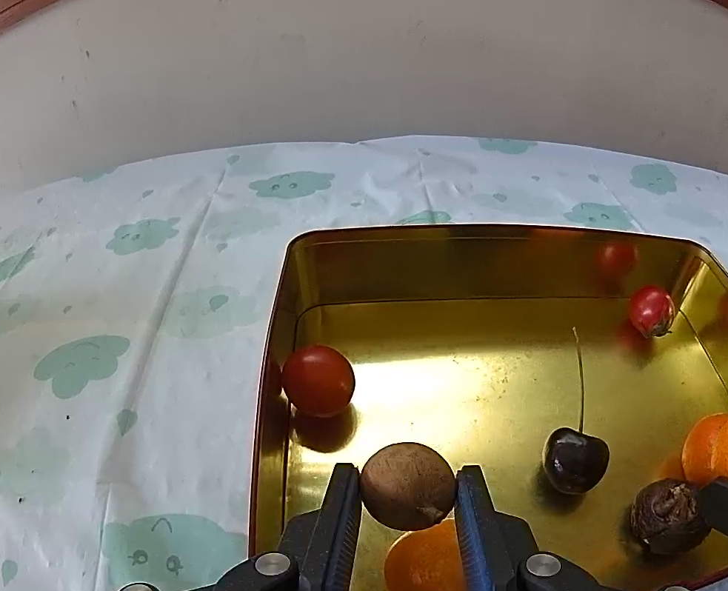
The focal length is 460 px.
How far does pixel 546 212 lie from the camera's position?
1.064 ft

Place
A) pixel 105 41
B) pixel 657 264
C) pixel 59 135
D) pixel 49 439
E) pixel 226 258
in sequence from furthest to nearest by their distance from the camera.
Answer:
pixel 59 135
pixel 105 41
pixel 226 258
pixel 657 264
pixel 49 439

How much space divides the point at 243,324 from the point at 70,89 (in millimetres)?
505

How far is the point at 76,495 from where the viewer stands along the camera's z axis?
16.4 cm

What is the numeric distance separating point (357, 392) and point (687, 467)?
0.508ft

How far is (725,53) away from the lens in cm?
41.3

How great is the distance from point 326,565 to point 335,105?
524 millimetres

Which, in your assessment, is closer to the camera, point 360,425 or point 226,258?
point 360,425

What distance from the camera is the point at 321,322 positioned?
23.9cm

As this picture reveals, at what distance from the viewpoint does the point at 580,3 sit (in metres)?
0.415

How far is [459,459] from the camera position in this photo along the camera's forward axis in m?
0.177

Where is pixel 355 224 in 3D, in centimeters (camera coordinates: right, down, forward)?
(-0.6, -4.9, 31.2)

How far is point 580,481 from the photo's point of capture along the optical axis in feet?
0.491

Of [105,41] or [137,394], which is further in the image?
[105,41]

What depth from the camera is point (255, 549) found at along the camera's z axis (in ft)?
0.349

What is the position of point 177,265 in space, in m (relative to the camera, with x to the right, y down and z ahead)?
(-0.124, -0.023, 0.286)

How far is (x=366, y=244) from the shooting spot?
0.223 metres

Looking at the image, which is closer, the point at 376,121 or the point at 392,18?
the point at 392,18

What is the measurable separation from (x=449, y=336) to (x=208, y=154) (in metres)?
0.313

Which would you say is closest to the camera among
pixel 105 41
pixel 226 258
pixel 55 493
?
pixel 55 493

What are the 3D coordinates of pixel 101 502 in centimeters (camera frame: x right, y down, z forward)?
(-12.0, 8.6, 16.2)

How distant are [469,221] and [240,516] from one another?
0.239 m

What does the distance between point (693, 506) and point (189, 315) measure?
0.874 ft
